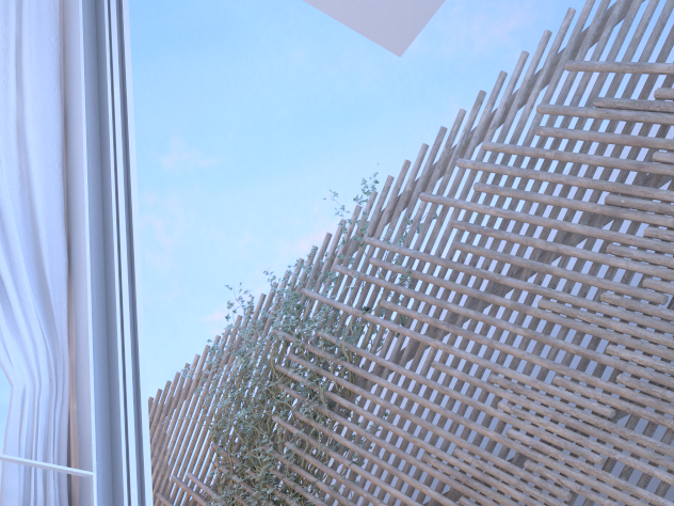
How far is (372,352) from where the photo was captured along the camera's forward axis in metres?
4.43

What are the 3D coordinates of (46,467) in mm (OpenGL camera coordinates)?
(-676, -449, -2030)

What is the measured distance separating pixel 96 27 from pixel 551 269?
1.78 metres

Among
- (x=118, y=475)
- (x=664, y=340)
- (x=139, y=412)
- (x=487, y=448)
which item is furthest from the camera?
(x=487, y=448)

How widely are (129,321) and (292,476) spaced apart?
7.31ft

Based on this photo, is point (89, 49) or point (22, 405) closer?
point (22, 405)

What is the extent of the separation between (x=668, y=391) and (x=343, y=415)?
1.71 meters

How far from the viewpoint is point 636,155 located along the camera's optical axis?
3.74 m

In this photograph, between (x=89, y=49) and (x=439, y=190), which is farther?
(x=439, y=190)

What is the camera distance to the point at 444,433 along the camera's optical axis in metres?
3.77

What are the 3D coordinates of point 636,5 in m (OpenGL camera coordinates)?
(1.10, 0.81, -4.04)

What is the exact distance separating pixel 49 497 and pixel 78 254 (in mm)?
726

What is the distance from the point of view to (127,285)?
255cm

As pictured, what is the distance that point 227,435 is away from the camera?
5.06 m

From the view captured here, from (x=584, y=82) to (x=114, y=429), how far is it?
2.55m

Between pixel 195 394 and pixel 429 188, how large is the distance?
180 centimetres

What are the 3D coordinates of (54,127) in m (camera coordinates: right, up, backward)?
(-0.81, 0.33, -2.89)

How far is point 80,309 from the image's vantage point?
8.11ft

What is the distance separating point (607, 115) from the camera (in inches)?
151

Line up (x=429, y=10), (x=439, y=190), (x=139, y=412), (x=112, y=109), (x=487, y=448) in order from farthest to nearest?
1. (x=439, y=190)
2. (x=429, y=10)
3. (x=487, y=448)
4. (x=112, y=109)
5. (x=139, y=412)

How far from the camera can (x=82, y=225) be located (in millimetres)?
2607

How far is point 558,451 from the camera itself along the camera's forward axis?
3.32m

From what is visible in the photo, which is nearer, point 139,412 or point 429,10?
point 139,412
